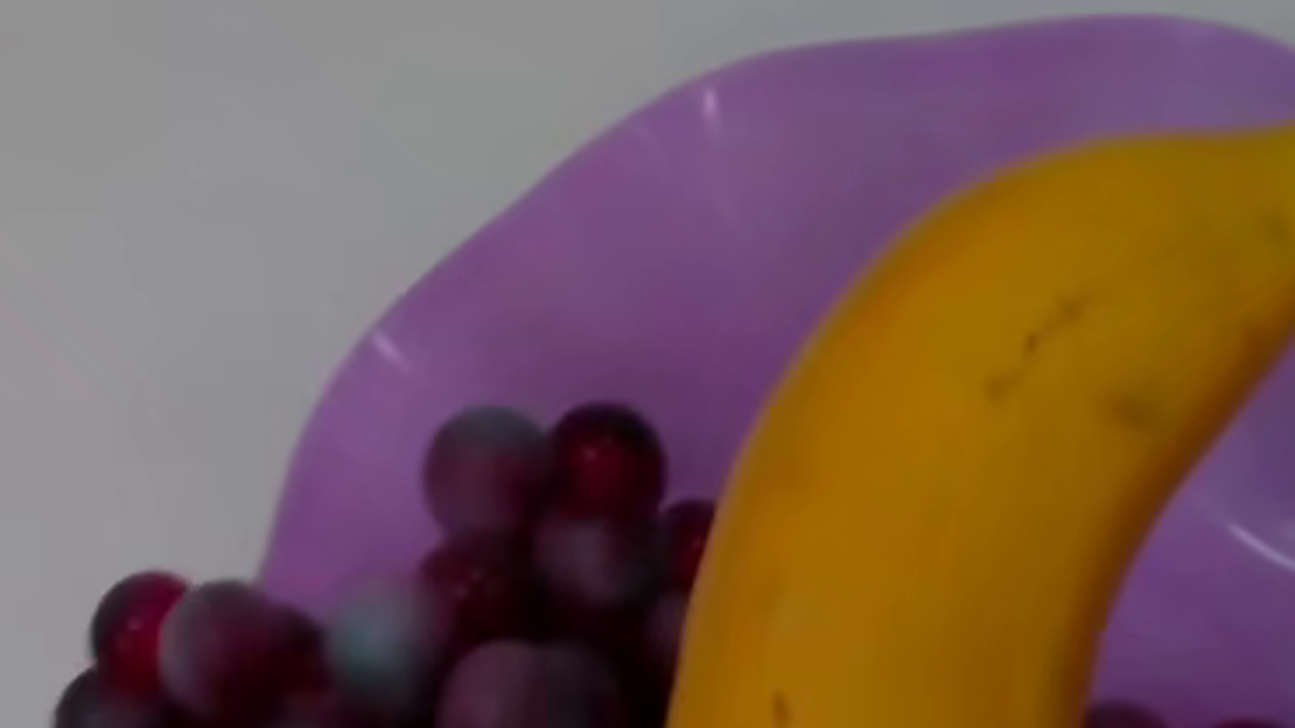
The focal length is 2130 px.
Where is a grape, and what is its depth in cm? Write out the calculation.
Position in the image: (484, 474)
Edges: (421, 470), (551, 470)
Size in pixels = 551 - 421 = 130 px
Physical size ≈ 1.9 cm
Depth = focal length · physical size / size in pixels = 2130 · 1.9 / 130 = 31.1 cm
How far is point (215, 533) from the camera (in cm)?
38.1
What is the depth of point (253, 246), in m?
0.412
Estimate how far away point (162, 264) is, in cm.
41.9
